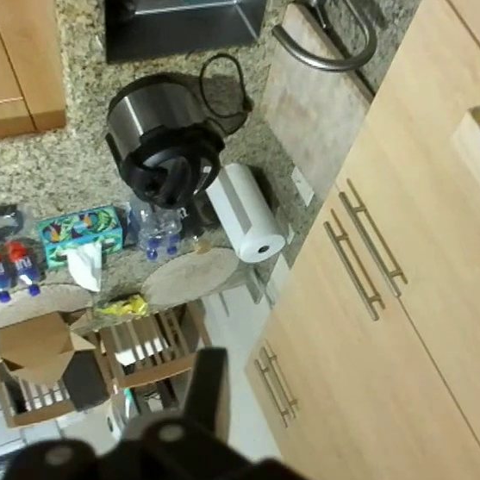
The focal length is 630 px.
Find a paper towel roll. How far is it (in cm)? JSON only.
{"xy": [252, 229], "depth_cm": 186.1}
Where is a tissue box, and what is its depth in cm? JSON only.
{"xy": [87, 227], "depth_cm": 183.1}
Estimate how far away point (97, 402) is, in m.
2.80
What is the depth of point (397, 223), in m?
0.93
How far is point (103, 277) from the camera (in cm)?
203.6
